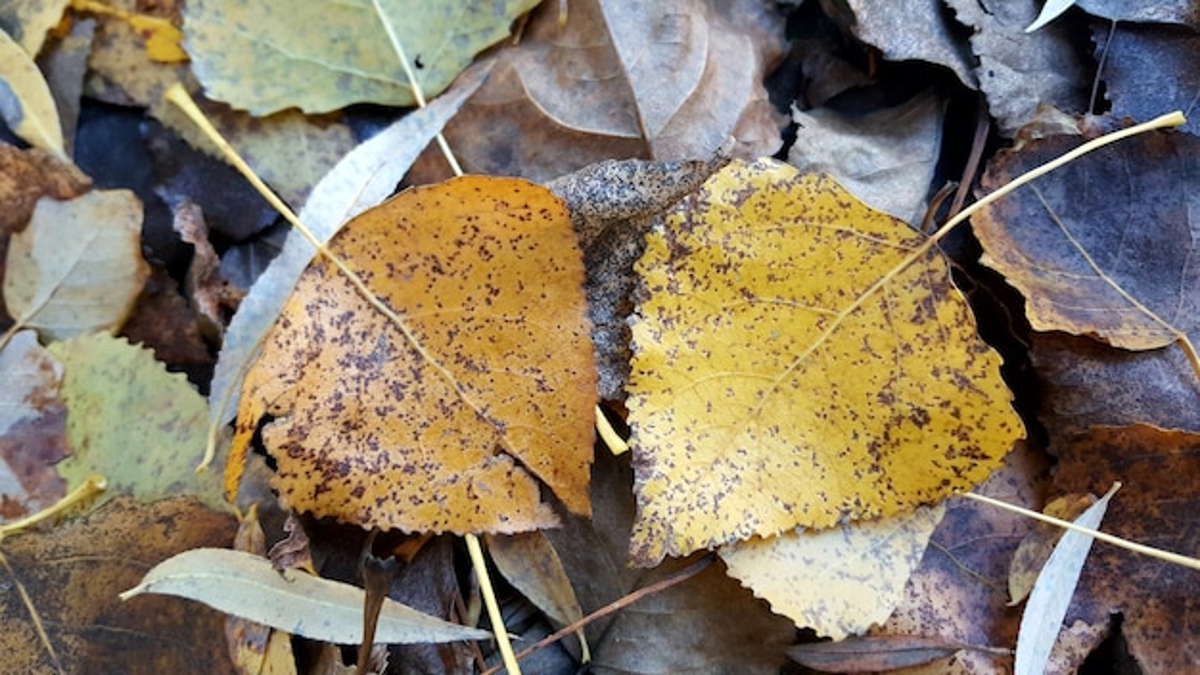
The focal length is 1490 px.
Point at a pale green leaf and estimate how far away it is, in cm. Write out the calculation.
Position in the image: (290, 599)
Edges: (148, 572), (485, 637)
Size in pixels = √((485 − 148)² + (637 − 572)²) = 343 px
True size ≈ 5.1 cm
Distance = focal length × true size / size in pixels = 1490 × 5.1 / 343 = 22.2 cm
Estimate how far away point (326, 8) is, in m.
0.255
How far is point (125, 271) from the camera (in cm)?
25.4
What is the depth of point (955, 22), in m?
0.249
